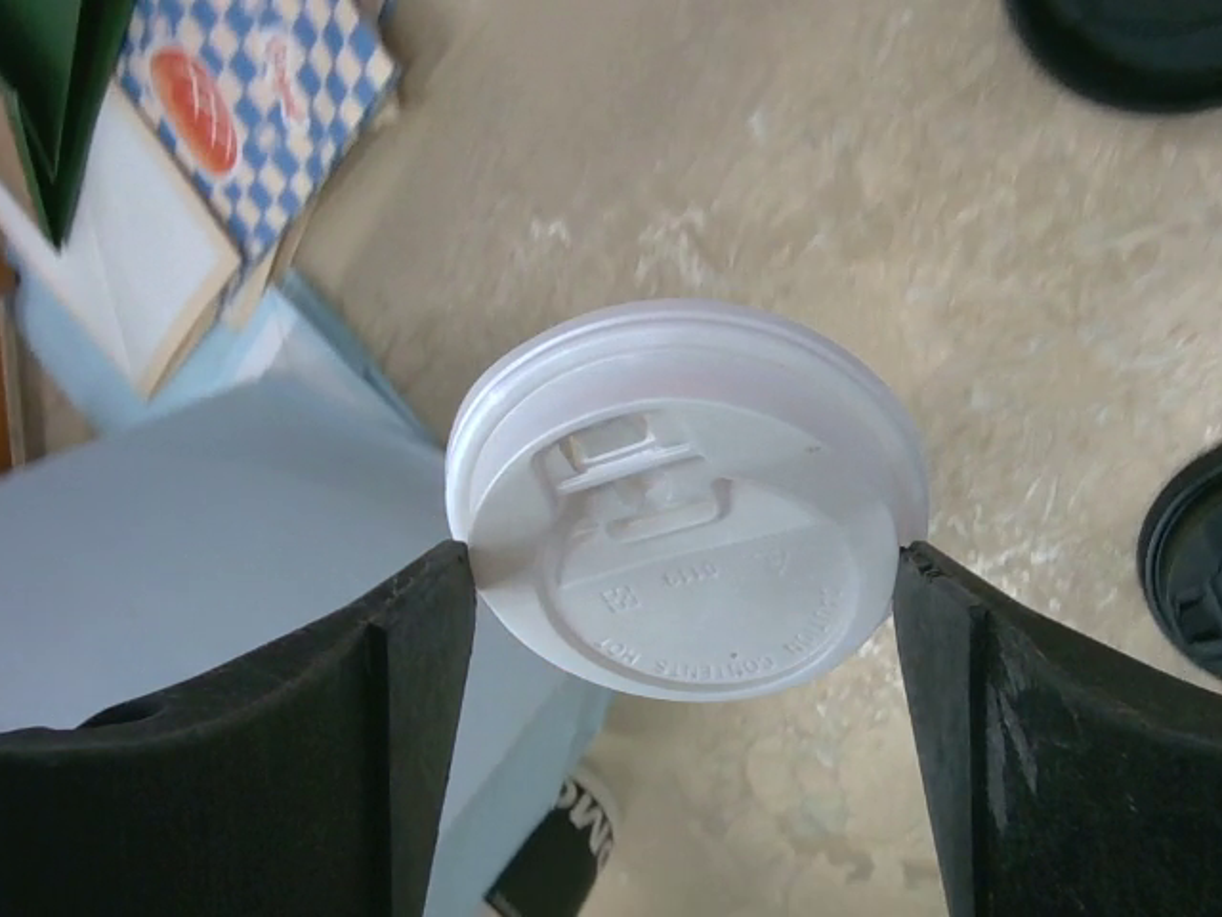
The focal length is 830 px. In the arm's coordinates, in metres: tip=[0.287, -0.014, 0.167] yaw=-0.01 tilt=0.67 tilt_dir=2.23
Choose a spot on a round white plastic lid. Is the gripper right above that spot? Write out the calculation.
Round white plastic lid: at (688, 497)
Going straight down, the gripper lands at: (686, 556)
Offset right in the image ≈ 0.002 m
Offset up in the image ≈ 0.013 m
Image right, in the arm's axes = (cos(yaw), sin(yaw)) = (cos(-0.01), sin(-0.01)) = (1.000, -0.010)
Image up, in the arm's axes = (-sin(yaw), cos(yaw)) = (0.010, 1.000)
Move = offset right * image right + offset up * image up = 0.002 * (1.000, -0.010) + 0.013 * (0.010, 1.000) = (0.002, 0.013) m
Goal = tip + move = (0.287, -0.014) + (0.002, 0.013) = (0.289, -0.001) m
Distance to move = sqrt(0.002^2 + 0.013^2) = 0.013 m
Lined up (within 0.02 m)? 0.013 < 0.02, so yes
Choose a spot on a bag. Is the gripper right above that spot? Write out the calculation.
Bag: at (157, 556)
Going straight down, the gripper lands at: (686, 556)
Offset right in the image ≈ -0.210 m
Offset up in the image ≈ -0.059 m
Image right, in the arm's axes = (cos(yaw), sin(yaw)) = (cos(-0.01), sin(-0.01)) = (1.000, -0.010)
Image up, in the arm's axes = (-sin(yaw), cos(yaw)) = (0.010, 1.000)
Move = offset right * image right + offset up * image up = -0.210 * (1.000, -0.010) + (-0.059) * (0.010, 1.000) = (-0.211, -0.057) m
Goal = tip + move = (0.287, -0.014) + (-0.211, -0.057) = (0.076, -0.071) m
Distance to move = sqrt((-0.211)^2 + (-0.057)^2) = 0.219 m
Lined up (within 0.02 m)? 0.219 >= 0.02, so no
